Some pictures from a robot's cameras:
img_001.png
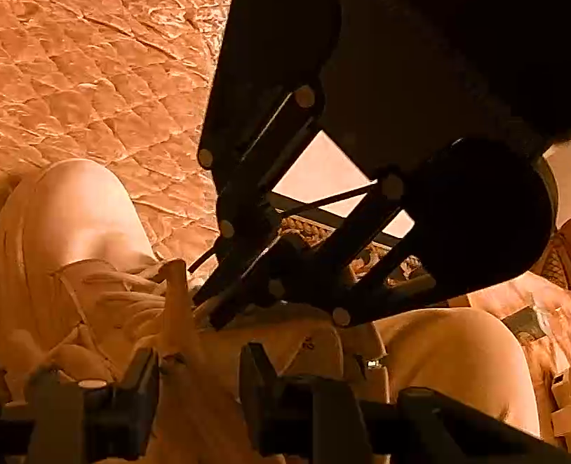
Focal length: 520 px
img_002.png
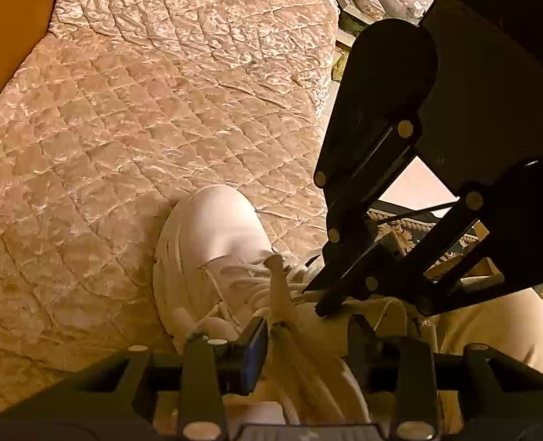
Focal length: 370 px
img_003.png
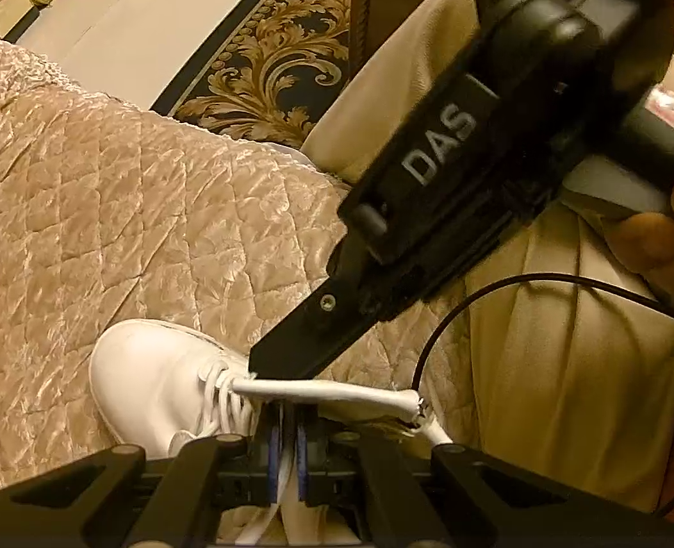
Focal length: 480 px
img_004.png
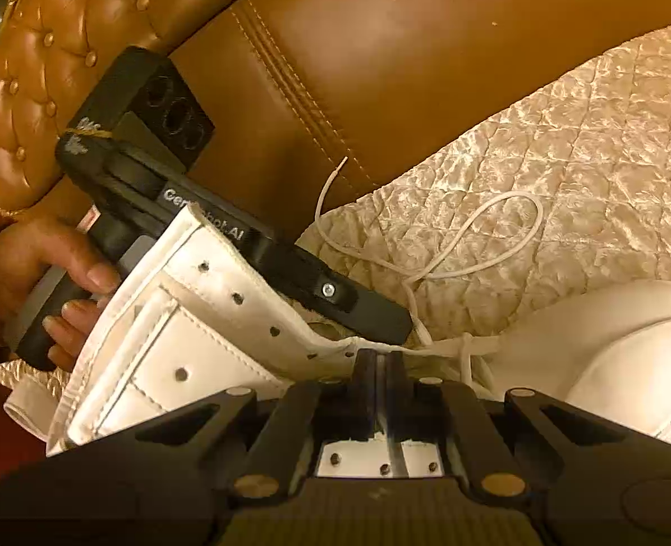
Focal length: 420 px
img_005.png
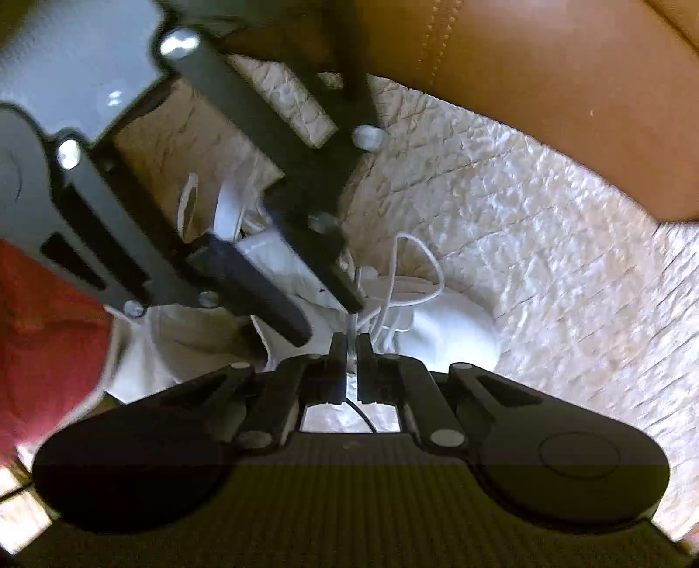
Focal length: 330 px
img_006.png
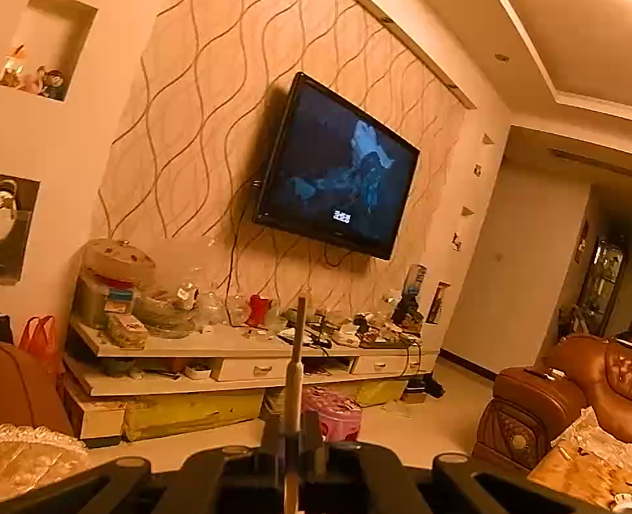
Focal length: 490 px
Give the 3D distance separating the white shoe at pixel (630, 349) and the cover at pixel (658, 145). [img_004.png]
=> approximately 8.6 inches
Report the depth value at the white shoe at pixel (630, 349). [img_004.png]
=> approximately 5.9 inches
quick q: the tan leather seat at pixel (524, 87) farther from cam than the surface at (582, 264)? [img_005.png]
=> nope
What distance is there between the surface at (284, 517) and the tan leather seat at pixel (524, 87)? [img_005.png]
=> approximately 17.4 inches
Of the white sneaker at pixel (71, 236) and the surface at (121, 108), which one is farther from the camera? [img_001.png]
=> the surface at (121, 108)
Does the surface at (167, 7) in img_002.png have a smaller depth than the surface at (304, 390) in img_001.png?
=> nope
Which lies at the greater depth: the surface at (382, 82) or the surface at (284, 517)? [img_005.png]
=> the surface at (382, 82)
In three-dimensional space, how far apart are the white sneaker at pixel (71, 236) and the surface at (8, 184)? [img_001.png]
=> approximately 4.0 inches
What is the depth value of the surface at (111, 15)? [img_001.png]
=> approximately 20.5 inches
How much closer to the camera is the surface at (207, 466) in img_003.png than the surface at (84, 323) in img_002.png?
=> 7.6 inches
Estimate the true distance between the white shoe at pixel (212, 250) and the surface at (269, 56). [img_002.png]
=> approximately 17.4 inches
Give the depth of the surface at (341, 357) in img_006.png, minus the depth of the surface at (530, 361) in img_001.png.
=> 68.6 inches
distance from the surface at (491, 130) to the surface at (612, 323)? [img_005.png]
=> approximately 12.8 inches
